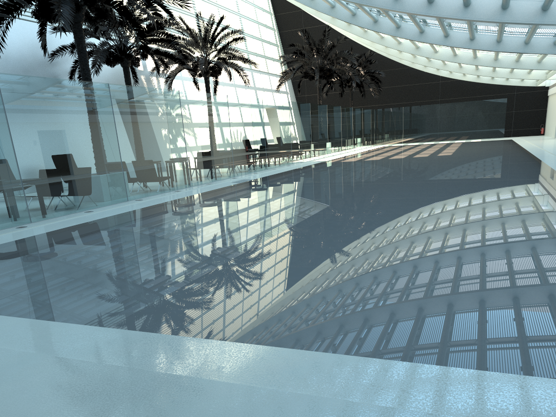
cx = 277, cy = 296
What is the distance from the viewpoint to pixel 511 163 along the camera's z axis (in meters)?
15.0

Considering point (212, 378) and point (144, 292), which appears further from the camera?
point (144, 292)

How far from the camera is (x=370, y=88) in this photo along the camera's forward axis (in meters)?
33.8

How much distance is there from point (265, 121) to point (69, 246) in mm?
13339

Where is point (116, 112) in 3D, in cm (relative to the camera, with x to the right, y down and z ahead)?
(-375, -428, 1100)

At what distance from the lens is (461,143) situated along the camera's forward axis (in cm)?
3191

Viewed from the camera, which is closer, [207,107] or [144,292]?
[144,292]

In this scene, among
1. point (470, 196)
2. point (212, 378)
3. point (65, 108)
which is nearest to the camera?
point (212, 378)

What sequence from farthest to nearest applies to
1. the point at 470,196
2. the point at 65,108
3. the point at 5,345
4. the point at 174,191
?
the point at 174,191
the point at 65,108
the point at 470,196
the point at 5,345

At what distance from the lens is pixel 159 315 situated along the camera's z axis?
3894mm

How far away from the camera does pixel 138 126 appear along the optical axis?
11.7 metres

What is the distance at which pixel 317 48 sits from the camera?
86.2 feet

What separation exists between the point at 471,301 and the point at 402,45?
81.1ft

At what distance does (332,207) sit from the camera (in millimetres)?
8811

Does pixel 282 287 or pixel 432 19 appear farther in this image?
pixel 432 19

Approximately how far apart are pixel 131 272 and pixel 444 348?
3.55 metres

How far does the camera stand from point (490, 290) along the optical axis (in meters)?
3.93

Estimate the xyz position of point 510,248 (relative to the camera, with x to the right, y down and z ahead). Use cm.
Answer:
(254, -53, 516)

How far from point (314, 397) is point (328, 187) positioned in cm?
1007

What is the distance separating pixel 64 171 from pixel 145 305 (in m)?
6.97

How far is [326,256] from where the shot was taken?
538cm

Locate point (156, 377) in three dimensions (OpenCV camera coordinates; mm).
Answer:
(-713, 471, 2769)

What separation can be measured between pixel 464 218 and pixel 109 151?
800cm
